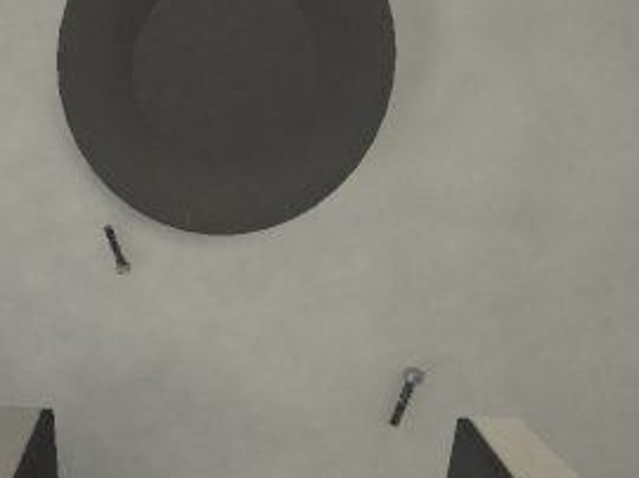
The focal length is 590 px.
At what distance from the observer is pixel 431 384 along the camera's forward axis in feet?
1.272

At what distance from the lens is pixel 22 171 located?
293mm

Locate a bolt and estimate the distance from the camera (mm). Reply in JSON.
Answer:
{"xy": [117, 252], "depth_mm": 311}

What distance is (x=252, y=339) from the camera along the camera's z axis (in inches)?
13.83

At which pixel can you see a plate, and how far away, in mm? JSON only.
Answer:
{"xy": [226, 57], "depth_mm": 303}

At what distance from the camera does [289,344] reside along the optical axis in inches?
14.09

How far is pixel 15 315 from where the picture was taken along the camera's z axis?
31.1cm

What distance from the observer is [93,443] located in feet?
1.127

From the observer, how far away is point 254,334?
0.351 metres
